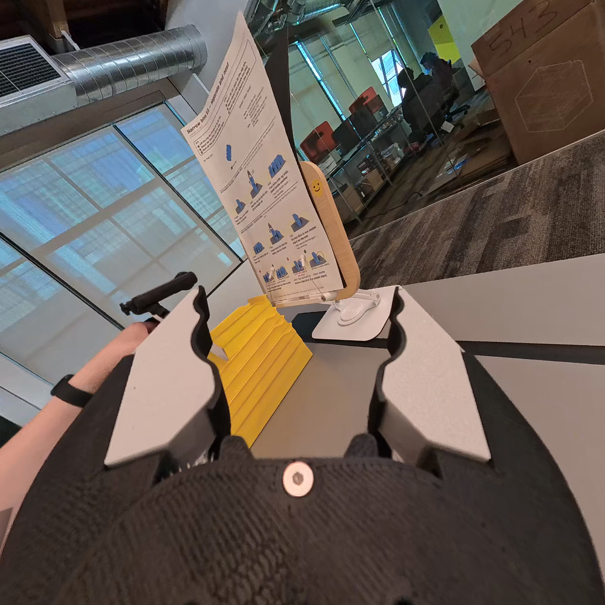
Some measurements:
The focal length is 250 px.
How far is the point at (554,381) from where the picture was taken? Use a full sentence.
Answer: The z-distance from the camera to the point at (554,381) is 0.27 m.
Are the camera and the point at (1,56) separated by more than 1.1 m? Write 1 for yes and 0 for no.
Answer: 1
What's the distance from my viewpoint to the point at (335,571)? Use a full sentence.
Answer: Seen from the camera, the point at (335,571) lies at a depth of 0.04 m.
Estimate the depth separation of the point at (31,32) relative to the point at (325,326). Use a full sentence.
Answer: From the viewpoint, the point at (31,32) is farther than the point at (325,326) by approximately 1.52 m.
